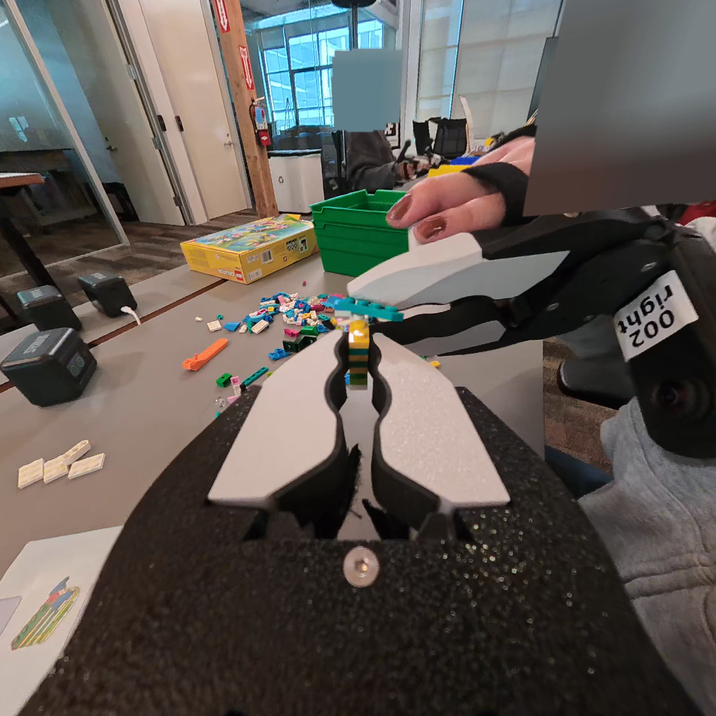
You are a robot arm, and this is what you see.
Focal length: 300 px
By how much does the camera's distance to the green bin at pixel <360, 240> exceed its distance to the table at pixel <135, 387>, in inches? Round it. Just the number.

8

By how much does the camera's distance to the surface at <579, 487> exceed its distance to the teal plate at pixel <368, 309>, in inches? Round it. Just the number.

9

By how much does the camera's distance to the surface at <163, 189> exceed its distance to the surface at <331, 278>, in inches? Round it. Just the number.

131

By how much does the camera's distance to the surface at <421, 171> exceed its distance to the surface at <297, 628>, in inches? Round it. Just the number.

79

By how much does the camera's distance to the surface at <162, 70> exceed its distance to the surface at <55, 586>, in inches? Round it. Just the number.

127

Based on this photo, what's the distance between the table at pixel <135, 387> and the green bin at pixel <360, 240>, in inches? Round it. Just the number.

16

